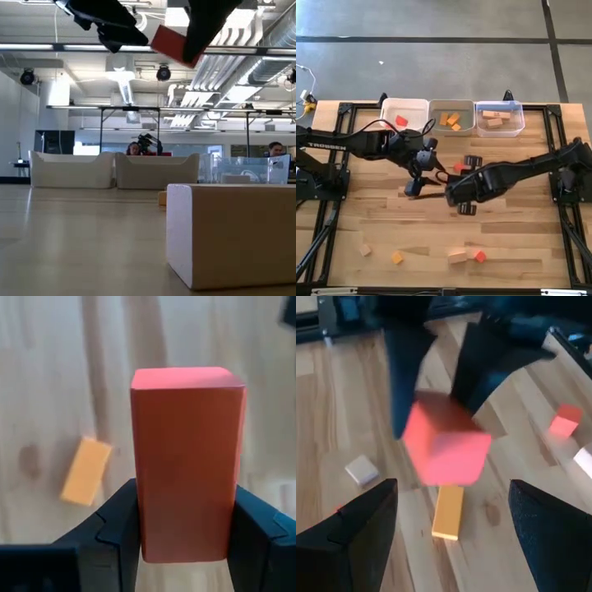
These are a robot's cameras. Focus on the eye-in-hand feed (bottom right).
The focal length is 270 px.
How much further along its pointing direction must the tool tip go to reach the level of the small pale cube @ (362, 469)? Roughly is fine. Around 0.21 m forward.
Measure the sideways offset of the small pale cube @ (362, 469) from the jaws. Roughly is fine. Probably 0.10 m left.
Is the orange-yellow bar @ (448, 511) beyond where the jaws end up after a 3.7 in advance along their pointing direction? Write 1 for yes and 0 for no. 1
